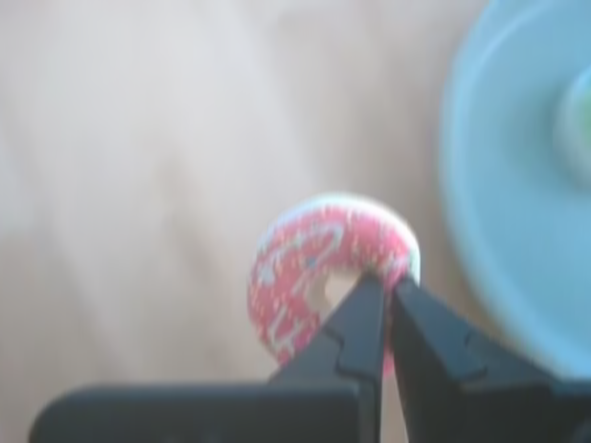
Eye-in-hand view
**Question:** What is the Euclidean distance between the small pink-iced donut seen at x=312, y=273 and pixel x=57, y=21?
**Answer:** Roughly 143 millimetres.

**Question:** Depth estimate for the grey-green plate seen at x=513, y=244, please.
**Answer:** Roughly 160 millimetres.

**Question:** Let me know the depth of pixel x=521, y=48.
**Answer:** Roughly 167 millimetres.

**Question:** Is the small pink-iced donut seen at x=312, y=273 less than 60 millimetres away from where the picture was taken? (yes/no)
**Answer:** No.

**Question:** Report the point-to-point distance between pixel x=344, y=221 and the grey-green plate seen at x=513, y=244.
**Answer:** Roughly 95 millimetres.

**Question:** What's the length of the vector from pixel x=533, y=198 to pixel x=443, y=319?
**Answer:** Roughly 115 millimetres.

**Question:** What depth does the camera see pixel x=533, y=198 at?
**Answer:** Roughly 164 millimetres.

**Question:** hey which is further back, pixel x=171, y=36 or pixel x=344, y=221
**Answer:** Pixel x=171, y=36.

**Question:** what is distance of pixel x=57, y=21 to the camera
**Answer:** Roughly 171 millimetres.

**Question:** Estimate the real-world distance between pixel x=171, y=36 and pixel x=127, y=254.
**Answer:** Roughly 84 millimetres.

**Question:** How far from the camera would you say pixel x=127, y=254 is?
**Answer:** Roughly 162 millimetres.

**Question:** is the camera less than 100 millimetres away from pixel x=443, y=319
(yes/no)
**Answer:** Yes.

